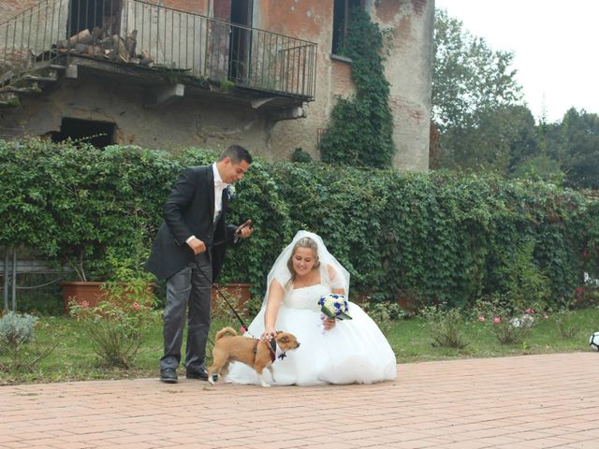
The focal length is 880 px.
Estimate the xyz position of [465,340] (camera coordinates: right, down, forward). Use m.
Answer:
(2.18, 1.52, 11.60)

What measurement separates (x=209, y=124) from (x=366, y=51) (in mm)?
5199

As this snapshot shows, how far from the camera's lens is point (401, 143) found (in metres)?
23.7

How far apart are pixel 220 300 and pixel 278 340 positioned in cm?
324

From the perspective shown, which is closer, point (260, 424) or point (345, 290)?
point (260, 424)

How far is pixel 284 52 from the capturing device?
67.8 feet

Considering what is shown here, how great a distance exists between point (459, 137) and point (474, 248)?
31.1m

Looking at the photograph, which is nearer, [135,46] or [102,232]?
[102,232]

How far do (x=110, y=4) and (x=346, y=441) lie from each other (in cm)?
1517

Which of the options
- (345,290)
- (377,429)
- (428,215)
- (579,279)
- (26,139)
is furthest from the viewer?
(579,279)

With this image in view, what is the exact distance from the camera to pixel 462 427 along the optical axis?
576cm

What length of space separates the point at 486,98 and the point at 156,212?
3661 centimetres

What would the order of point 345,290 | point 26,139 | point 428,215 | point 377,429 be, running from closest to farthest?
1. point 377,429
2. point 345,290
3. point 26,139
4. point 428,215

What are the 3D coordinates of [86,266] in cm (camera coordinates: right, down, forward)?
(-309, 60, 1280)

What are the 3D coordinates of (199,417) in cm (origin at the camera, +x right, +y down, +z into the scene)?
(-65, 127, 579)

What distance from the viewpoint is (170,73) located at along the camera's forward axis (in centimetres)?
1758

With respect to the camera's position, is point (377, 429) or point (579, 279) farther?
point (579, 279)

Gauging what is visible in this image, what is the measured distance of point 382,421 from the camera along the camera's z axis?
5902mm

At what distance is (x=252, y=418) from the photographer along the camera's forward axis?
19.2 feet

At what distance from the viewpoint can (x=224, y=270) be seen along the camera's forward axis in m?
13.9

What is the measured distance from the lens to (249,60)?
66.0 feet

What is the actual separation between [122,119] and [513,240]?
8.38 metres

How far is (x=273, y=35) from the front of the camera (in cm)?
2059
